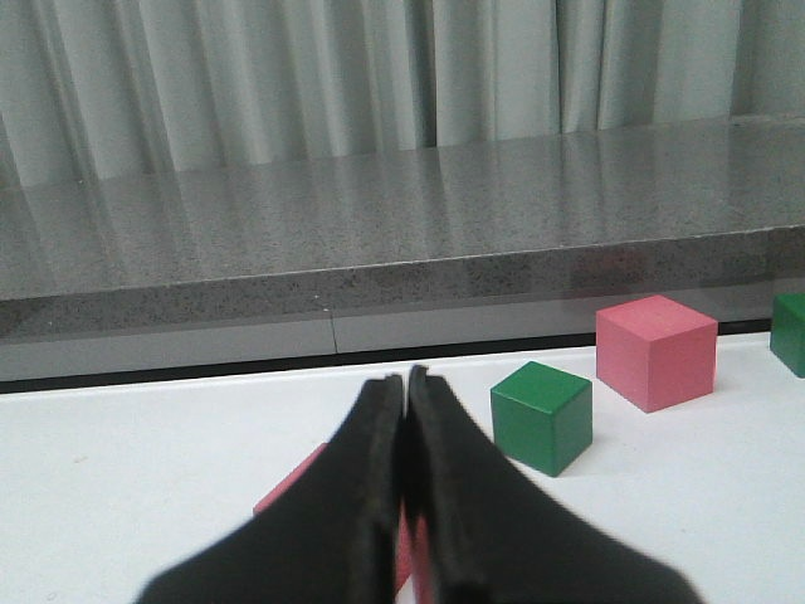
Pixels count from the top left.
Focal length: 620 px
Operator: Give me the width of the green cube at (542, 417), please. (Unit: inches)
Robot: About 2.5 in across.
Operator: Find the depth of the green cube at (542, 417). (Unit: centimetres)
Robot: It's about 38.3 cm away.
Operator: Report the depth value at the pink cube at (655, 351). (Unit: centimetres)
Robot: About 43.1 cm from the camera.
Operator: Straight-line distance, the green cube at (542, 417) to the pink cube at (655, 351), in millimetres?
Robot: Around 107 mm, point to point.
